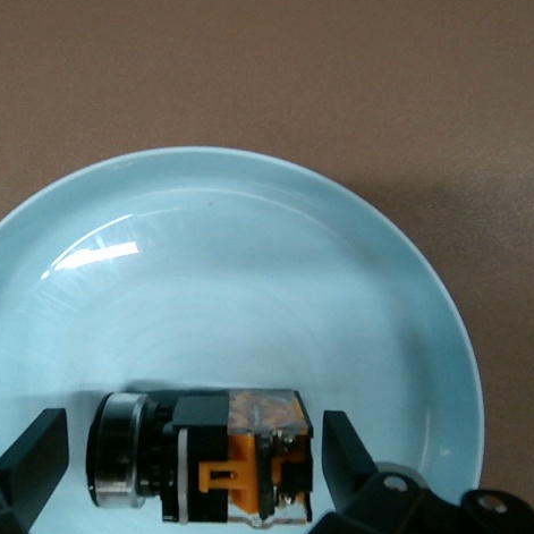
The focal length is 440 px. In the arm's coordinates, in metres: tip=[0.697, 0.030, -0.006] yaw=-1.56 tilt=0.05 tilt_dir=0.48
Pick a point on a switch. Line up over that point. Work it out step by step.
Switch: pixel (208, 457)
Spot straight below the gripper: (194, 435)
Gap right in the picture ~ 0.007 m
Gap up in the picture ~ 0.009 m (as if seen from straight overhead; perspective puts the point's pixel below the landing spot)
Picture right, in the arm's axes = (cos(yaw), sin(yaw)) = (cos(-1.56), sin(-1.56)) = (0.011, -1.000)
Picture up, in the arm's axes = (-sin(yaw), cos(yaw)) = (1.000, 0.011)
Move = gap right * picture right + gap up * picture up = 0.007 * (0.011, -1.000) + 0.009 * (1.000, 0.011) = (0.009, -0.007) m
Target = tip + move = (0.697, 0.030) + (0.009, -0.007) = (0.706, 0.023) m
Distance to move = sqrt(0.009**2 + (-0.007)**2) = 0.011 m
Lined up already (within 0.02 m)? 0.011 < 0.02, so yes
